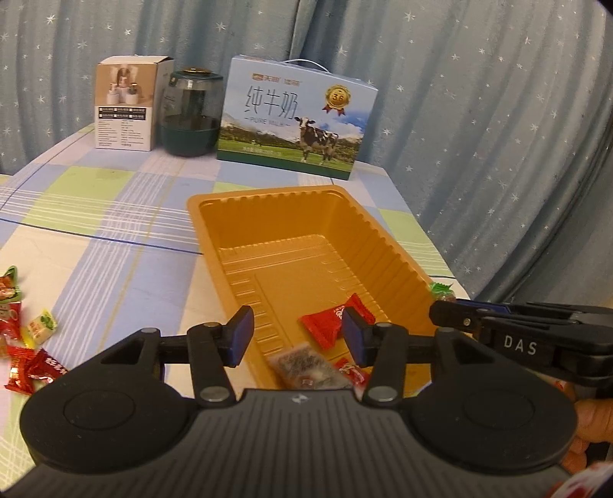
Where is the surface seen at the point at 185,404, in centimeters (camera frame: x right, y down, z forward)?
(-2.6, 3.7, 5.4)

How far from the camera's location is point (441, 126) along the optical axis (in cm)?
70.4

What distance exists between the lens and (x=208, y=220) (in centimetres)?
31.0

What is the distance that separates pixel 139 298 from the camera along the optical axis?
26.1cm

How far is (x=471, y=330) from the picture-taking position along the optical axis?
5.97 inches

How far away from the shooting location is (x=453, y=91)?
2.081ft

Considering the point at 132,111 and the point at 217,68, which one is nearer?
the point at 132,111

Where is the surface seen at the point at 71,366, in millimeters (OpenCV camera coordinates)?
(-206, 112, 178)

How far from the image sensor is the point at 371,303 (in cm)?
33.2

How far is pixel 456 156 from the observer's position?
0.807m

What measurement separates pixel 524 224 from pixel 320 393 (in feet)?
3.837

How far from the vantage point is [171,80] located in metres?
0.418

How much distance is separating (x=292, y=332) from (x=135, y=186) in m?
0.336

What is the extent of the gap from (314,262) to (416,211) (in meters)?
0.646

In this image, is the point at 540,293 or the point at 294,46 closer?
the point at 294,46

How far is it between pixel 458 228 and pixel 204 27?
1.115 metres

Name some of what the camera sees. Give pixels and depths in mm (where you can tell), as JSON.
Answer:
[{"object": "checked counter", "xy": [114, 214], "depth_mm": 340}, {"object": "grey clear-wrapped packet", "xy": [306, 367]}, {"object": "orange tray", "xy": [267, 229], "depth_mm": 361}, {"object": "smaller red candy", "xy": [351, 374]}]

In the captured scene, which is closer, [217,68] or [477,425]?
[477,425]
